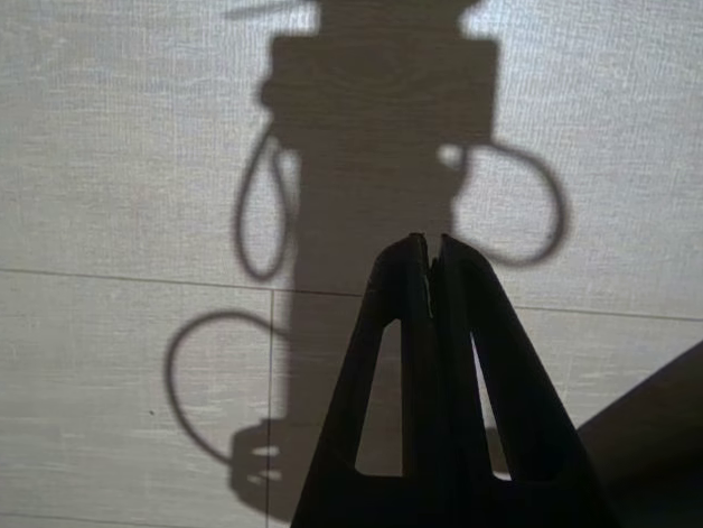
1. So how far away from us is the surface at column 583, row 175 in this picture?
0.44 metres
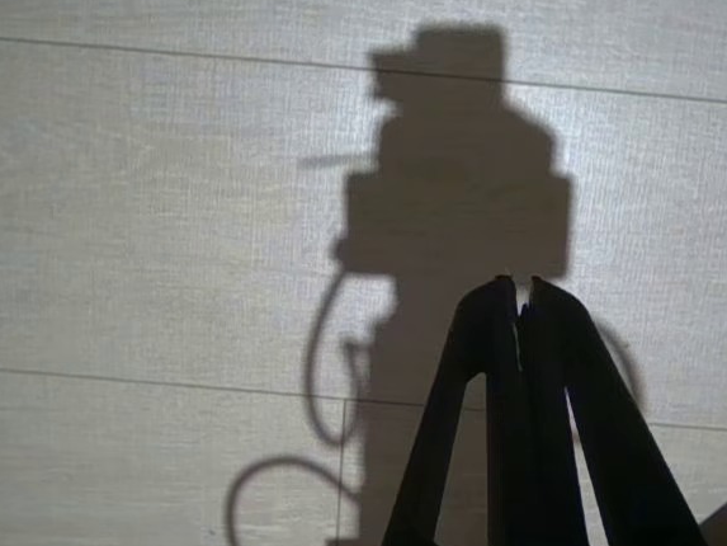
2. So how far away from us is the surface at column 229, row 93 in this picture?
0.49 metres
